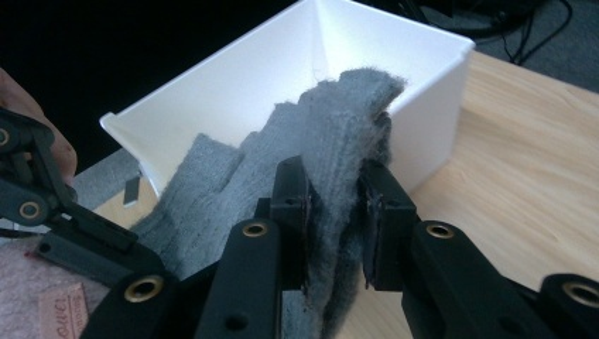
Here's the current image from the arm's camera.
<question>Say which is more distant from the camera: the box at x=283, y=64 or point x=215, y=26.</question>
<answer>Point x=215, y=26.</answer>
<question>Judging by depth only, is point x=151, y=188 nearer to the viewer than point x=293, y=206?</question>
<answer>No.</answer>
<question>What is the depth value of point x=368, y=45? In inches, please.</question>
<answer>~13.6 inches.</answer>
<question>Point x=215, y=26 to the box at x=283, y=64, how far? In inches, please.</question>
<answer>~39.7 inches.</answer>
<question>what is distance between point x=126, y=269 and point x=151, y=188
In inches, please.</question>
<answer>~15.4 inches.</answer>
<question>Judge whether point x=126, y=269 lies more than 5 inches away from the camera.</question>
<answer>No.</answer>
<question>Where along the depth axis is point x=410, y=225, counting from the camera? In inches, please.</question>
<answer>~2.9 inches.</answer>
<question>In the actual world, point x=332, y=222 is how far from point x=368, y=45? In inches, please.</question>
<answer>~12.2 inches.</answer>
